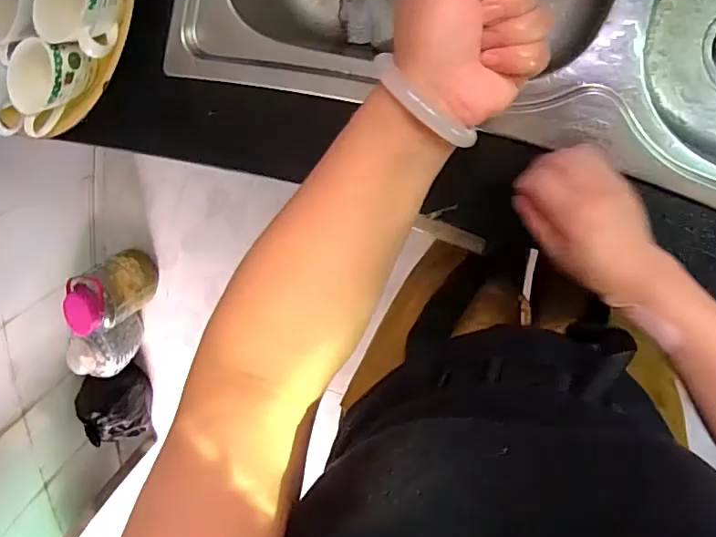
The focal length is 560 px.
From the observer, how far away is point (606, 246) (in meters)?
0.362

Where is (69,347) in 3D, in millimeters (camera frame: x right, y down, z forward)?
(-935, 208, 1615)

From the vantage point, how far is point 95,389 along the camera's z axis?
168.5 centimetres

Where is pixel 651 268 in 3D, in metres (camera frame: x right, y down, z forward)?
(0.207, -0.005, 0.360)

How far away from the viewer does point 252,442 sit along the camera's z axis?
262mm

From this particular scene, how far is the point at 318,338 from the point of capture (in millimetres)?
306

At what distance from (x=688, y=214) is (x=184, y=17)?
52.4cm

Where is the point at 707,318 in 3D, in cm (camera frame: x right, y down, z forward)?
(24.3, 2.9, 33.6)

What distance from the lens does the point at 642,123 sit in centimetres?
42.1

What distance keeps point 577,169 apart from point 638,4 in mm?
172

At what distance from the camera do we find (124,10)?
0.512 m

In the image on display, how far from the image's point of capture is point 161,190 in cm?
158.4

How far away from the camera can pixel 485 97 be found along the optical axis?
289mm

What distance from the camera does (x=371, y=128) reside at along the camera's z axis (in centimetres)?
28.5
